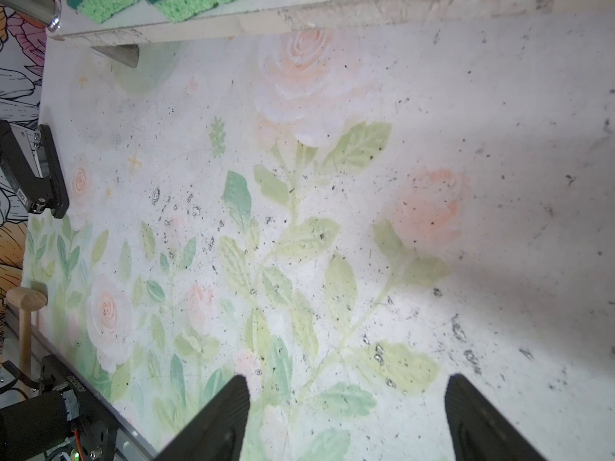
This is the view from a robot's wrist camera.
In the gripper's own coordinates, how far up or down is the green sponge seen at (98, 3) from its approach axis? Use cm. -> The gripper should go 14.3 cm up.
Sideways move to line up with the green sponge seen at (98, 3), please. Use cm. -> It comes to 17.6 cm to the left.
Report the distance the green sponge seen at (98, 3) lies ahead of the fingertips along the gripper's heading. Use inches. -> 7.2 in along the approach axis.
